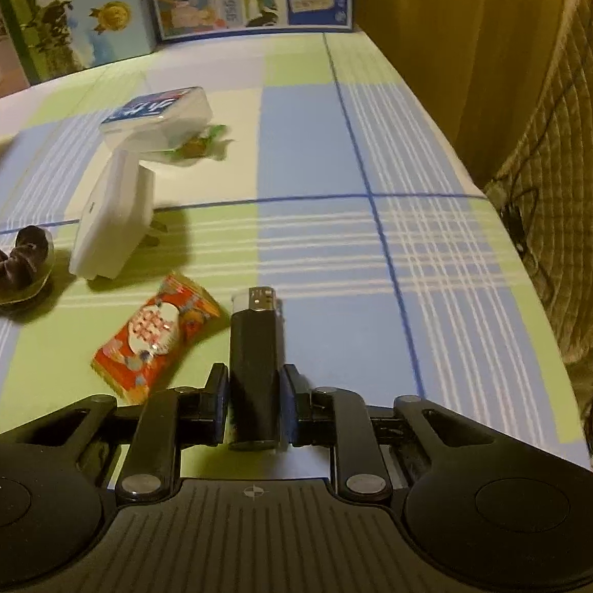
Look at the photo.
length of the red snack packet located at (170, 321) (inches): 2.6
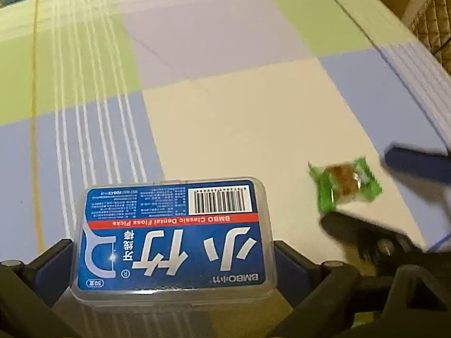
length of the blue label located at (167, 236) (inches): 2.8
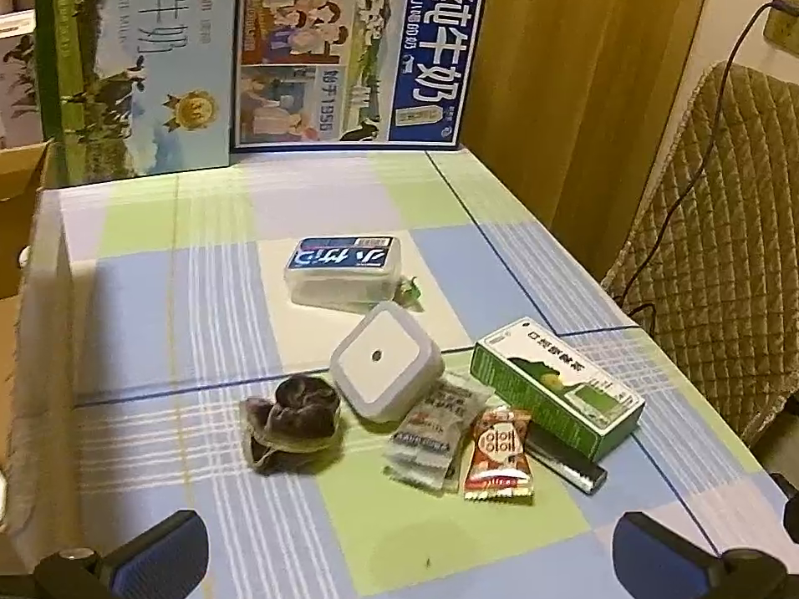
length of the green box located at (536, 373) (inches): 4.8
